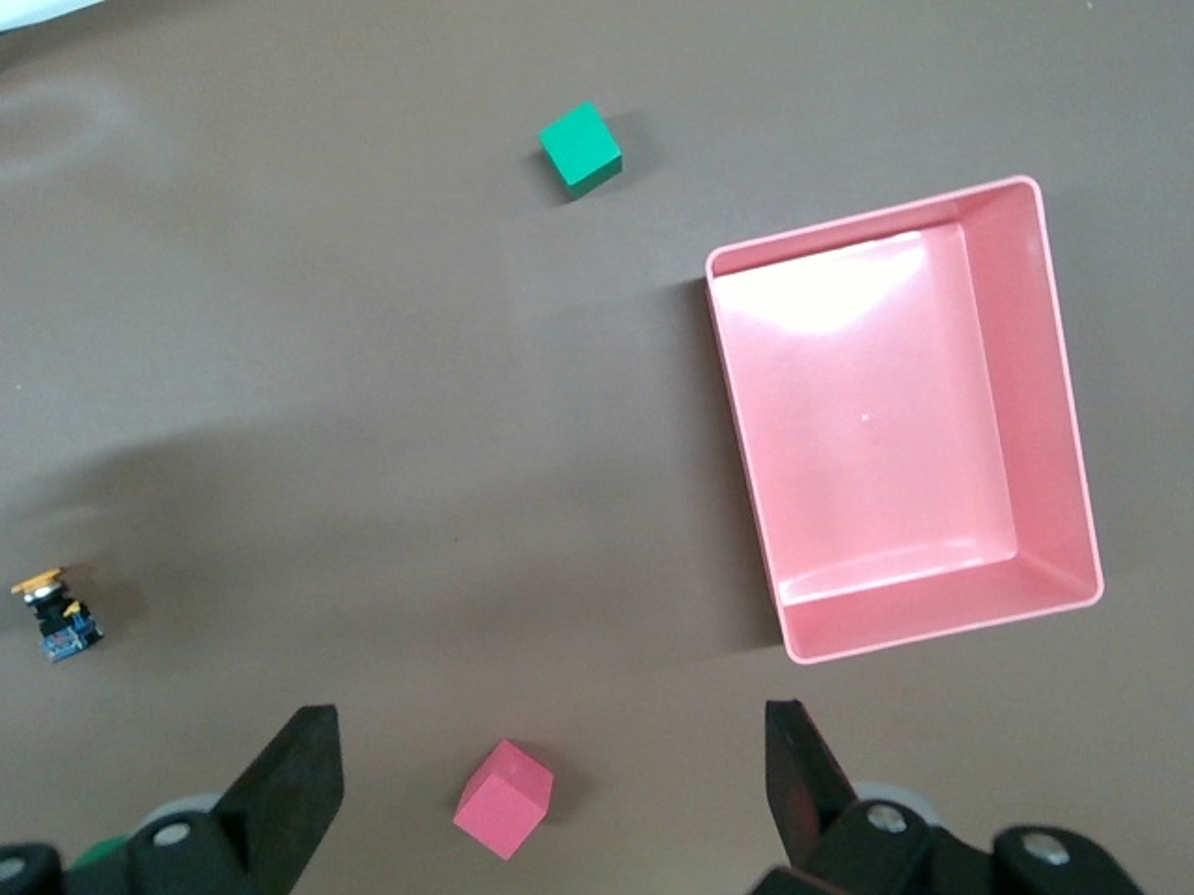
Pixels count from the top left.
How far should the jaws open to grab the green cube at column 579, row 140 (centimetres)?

4.9 cm

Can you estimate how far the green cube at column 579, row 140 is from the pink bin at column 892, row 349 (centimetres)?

31.4 cm

